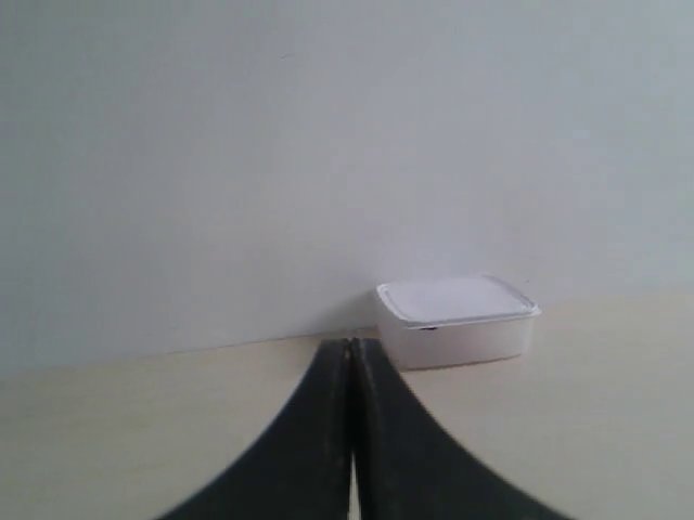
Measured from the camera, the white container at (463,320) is 63 cm away.
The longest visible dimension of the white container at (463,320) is 20 cm.
